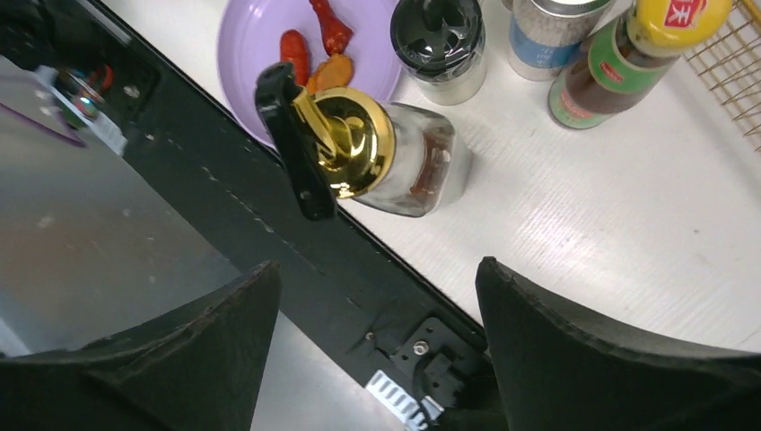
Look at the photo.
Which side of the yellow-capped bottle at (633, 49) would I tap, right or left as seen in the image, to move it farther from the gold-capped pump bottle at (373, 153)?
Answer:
left
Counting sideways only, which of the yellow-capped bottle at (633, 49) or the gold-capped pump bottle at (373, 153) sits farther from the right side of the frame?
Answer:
the gold-capped pump bottle
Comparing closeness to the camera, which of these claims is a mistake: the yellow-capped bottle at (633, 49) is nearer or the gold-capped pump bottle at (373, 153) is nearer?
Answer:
the yellow-capped bottle is nearer
